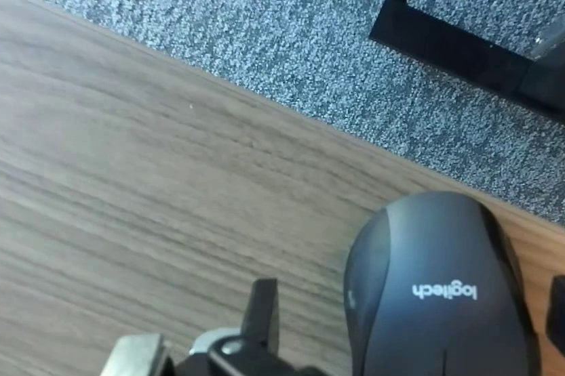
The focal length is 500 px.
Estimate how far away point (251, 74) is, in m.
0.916
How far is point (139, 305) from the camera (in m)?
0.208
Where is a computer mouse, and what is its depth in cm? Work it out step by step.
Position in the image: (441, 292)
Endpoints: (345, 306), (523, 291)
Apparent size = √((523 − 345)² + (306 − 291)²) = 179 px
Actual size ≈ 6.4 cm
Distance from the camera = focal length × actual size ÷ apparent size = 500 × 6.4 ÷ 179 = 17.9 cm
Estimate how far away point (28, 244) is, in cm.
21.0
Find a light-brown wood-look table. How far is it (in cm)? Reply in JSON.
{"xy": [129, 170], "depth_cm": 20.4}
